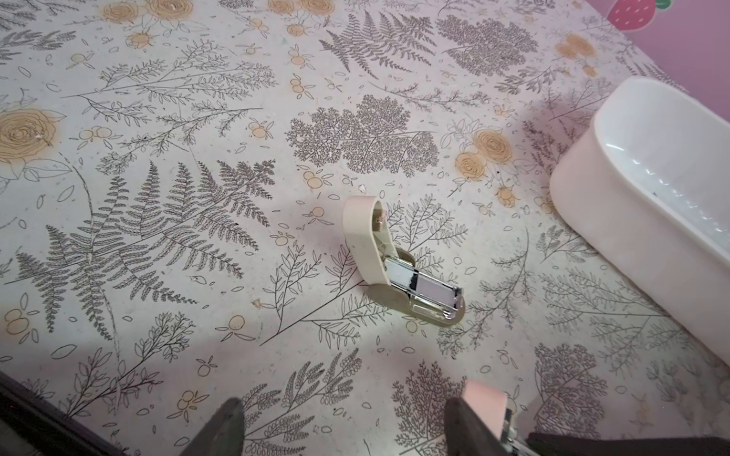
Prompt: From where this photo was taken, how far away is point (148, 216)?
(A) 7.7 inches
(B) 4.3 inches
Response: A

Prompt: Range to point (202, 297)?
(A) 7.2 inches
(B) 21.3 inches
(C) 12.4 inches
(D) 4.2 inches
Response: A

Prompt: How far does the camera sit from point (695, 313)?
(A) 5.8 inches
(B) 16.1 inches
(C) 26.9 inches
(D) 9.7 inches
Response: D

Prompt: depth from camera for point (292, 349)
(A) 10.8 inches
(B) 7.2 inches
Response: B

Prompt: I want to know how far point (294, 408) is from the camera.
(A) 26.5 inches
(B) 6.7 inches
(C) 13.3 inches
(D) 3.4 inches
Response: B

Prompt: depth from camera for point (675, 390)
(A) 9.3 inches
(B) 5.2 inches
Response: A

